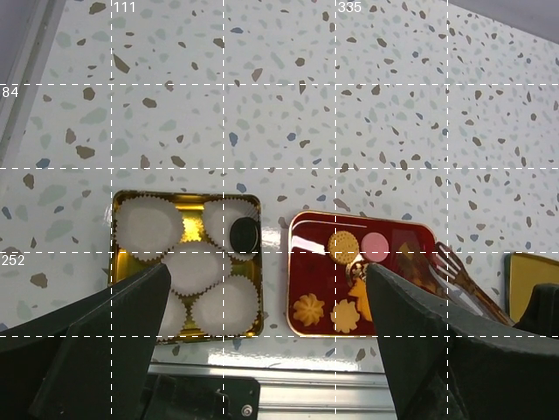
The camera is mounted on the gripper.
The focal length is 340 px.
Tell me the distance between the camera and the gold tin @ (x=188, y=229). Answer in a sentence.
The gold tin @ (x=188, y=229) lies at roughly 420 millimeters from the camera.
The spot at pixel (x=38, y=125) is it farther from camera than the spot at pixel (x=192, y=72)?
No
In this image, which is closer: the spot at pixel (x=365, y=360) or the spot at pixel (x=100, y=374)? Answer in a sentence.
Looking at the spot at pixel (x=365, y=360) and the spot at pixel (x=100, y=374), the camera sits closer to the spot at pixel (x=100, y=374).
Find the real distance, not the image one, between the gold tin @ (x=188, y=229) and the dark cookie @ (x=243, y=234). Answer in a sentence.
The distance from the gold tin @ (x=188, y=229) to the dark cookie @ (x=243, y=234) is 68 millimeters.
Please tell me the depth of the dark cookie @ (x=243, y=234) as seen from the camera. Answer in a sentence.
From the lens, the dark cookie @ (x=243, y=234) is about 431 millimeters away.
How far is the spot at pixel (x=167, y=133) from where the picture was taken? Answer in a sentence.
Measured from the camera, the spot at pixel (x=167, y=133) is 463 millimeters away.
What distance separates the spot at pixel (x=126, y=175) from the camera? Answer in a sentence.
The estimated depth of the spot at pixel (x=126, y=175) from the camera is 436 millimeters.
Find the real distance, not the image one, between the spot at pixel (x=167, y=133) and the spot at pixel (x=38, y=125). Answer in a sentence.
The spot at pixel (x=167, y=133) and the spot at pixel (x=38, y=125) sit about 152 millimeters from each other.
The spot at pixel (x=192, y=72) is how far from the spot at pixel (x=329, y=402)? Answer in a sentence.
The spot at pixel (x=329, y=402) and the spot at pixel (x=192, y=72) sit about 497 millimeters from each other.
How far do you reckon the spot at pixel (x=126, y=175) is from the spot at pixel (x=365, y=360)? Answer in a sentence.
A straight line from the spot at pixel (x=126, y=175) to the spot at pixel (x=365, y=360) would be 407 millimeters long.
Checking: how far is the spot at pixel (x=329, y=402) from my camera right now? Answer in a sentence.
The depth at the spot at pixel (x=329, y=402) is 446 millimeters.
